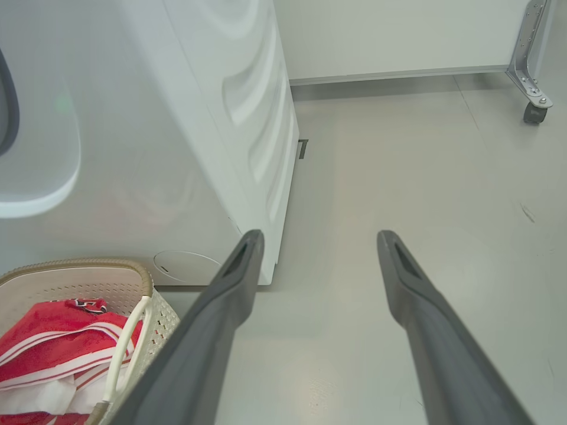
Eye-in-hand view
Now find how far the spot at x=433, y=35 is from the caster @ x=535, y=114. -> 30.3 centimeters
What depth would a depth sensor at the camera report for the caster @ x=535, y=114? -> 60.4 centimeters
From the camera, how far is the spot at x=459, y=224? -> 49.2 centimeters
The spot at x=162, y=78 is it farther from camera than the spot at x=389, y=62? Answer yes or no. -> No
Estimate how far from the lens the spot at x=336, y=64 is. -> 76.1 centimeters
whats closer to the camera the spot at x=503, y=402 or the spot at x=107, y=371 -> The spot at x=503, y=402
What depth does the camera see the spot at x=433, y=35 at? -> 66.1 centimeters
